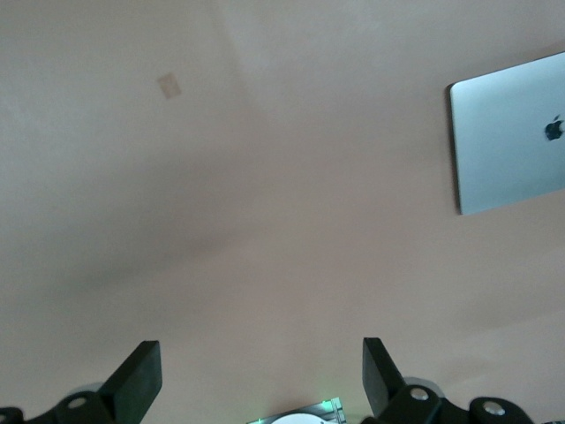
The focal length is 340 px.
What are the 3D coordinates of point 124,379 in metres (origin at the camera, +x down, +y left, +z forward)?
(0.056, 0.055, 0.117)

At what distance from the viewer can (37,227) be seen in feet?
1.66

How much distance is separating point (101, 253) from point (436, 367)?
0.65 metres

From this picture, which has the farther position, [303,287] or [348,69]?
[303,287]

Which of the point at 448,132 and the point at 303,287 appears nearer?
the point at 448,132

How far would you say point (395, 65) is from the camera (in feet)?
1.54

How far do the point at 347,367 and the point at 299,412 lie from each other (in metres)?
0.14

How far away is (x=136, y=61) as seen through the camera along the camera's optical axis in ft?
1.45

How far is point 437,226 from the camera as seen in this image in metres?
0.57

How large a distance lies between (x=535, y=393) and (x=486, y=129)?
606 mm

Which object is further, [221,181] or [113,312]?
[113,312]

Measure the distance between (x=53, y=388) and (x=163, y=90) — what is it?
567 mm

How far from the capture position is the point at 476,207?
554 millimetres

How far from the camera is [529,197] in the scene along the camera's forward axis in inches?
21.88

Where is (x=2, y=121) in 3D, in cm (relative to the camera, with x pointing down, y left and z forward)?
(-12.6, 37.7, 45.2)

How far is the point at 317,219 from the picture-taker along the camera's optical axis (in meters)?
0.54

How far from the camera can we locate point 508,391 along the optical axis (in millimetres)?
723

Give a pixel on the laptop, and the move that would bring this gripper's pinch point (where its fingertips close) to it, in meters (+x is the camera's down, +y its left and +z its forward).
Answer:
(507, 146), offset (-0.169, -0.351, 0.357)
